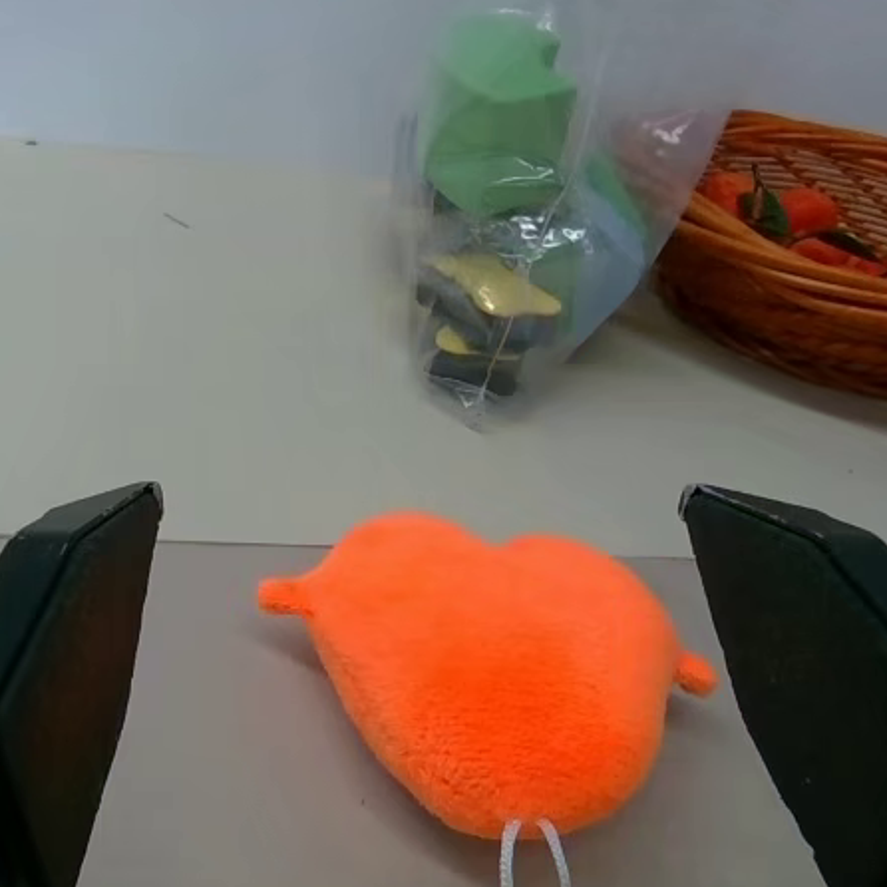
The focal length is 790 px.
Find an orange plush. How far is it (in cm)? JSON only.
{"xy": [496, 667], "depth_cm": 16.7}
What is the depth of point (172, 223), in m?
0.433
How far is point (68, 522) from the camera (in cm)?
8.1
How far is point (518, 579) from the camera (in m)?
0.185
